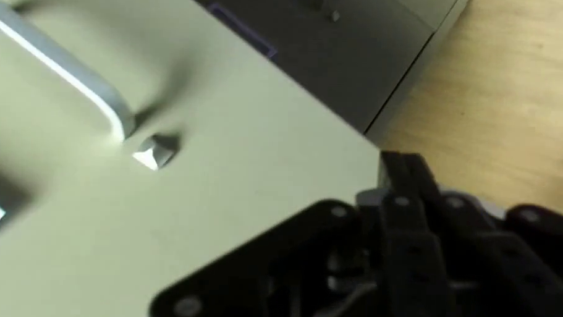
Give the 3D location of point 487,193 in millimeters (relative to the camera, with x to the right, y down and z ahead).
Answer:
(486, 82, 1042)

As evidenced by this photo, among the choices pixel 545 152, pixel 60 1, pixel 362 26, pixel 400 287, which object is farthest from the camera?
pixel 545 152

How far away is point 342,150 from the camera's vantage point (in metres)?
0.300

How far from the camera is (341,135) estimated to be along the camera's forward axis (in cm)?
30.4

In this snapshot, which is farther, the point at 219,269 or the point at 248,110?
the point at 248,110

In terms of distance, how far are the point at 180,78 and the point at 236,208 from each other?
8.9 cm

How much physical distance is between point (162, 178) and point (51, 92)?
0.257 ft

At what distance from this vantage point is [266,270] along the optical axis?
0.101 metres

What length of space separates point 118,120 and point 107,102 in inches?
0.54

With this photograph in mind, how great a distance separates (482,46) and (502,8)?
0.082 metres

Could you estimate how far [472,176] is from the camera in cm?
103.8

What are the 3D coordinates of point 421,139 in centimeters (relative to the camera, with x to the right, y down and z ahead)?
(33.3, -4.6, 105.5)

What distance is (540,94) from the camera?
80.5 cm

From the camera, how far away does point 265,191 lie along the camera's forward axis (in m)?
0.278

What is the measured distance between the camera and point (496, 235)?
10.4cm

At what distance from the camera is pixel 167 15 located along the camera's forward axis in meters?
0.297

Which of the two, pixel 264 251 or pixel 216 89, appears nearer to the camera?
pixel 264 251

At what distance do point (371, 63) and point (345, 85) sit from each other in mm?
59

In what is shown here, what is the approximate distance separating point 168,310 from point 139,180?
18.1 centimetres

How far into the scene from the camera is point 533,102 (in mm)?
823

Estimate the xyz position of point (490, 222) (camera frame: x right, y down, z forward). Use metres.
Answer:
(0.056, 0.017, 0.119)

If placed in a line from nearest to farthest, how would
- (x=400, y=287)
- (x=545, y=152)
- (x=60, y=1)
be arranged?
(x=400, y=287)
(x=60, y=1)
(x=545, y=152)

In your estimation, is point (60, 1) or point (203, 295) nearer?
point (203, 295)
